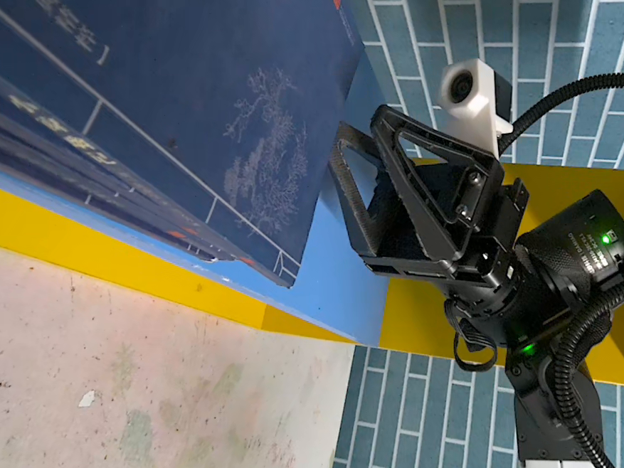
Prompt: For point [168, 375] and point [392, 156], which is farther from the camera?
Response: Point [168, 375]

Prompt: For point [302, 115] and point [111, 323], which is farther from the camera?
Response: Point [111, 323]

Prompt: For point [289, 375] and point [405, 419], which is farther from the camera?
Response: Point [405, 419]

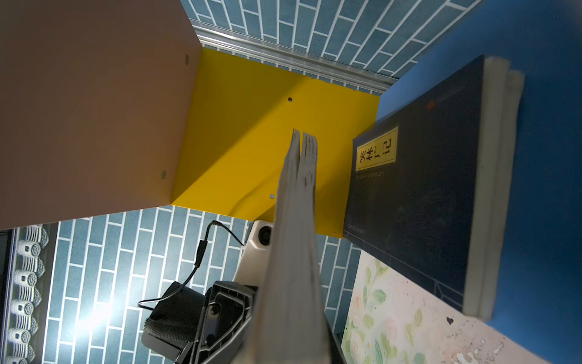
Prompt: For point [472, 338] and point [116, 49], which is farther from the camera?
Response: Point [472, 338]

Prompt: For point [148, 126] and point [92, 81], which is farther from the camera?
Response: Point [148, 126]

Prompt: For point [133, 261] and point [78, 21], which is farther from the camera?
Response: Point [133, 261]

